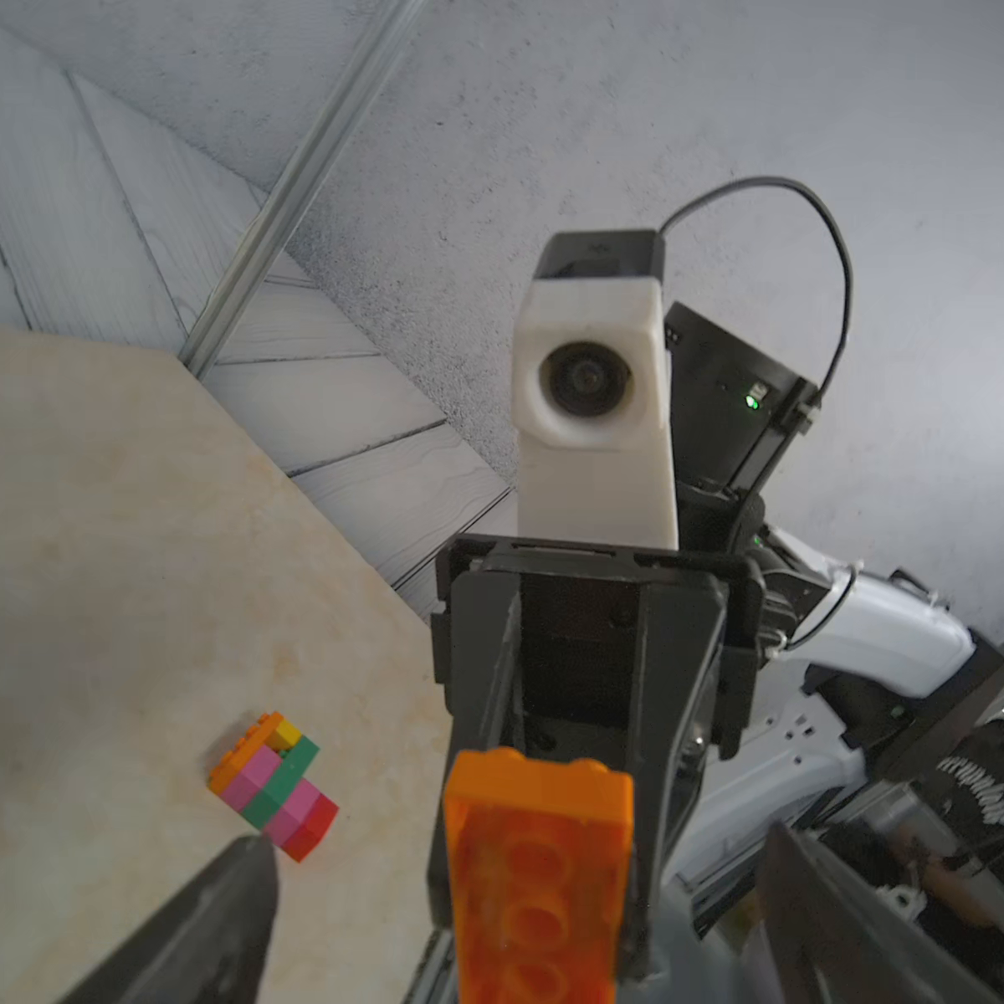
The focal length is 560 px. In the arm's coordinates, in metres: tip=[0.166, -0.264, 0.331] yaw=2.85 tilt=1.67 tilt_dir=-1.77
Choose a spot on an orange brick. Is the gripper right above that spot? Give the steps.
Orange brick: at (539, 868)
Going straight down, the gripper lands at: (507, 851)
Offset right in the picture ≈ 0.004 m
Offset up in the picture ≈ -0.003 m
Picture right, in the arm's axes = (cos(yaw), sin(yaw)) = (cos(2.85), sin(2.85)) = (-0.958, 0.287)
Picture up, in the arm's axes = (-sin(yaw), cos(yaw)) = (-0.287, -0.958)
Move = offset right * picture right + offset up * picture up = 0.004 * (-0.958, 0.287) + (-0.003) * (-0.287, -0.958) = (-0.003, 0.004) m
New position = tip + move = (0.166, -0.264) + (-0.003, 0.004) = (0.163, -0.260) m
Distance to move = sqrt((-0.003)^2 + 0.004^2) = 0.005 m
Lined up (within 0.02 m)? 0.005 < 0.02, so yes
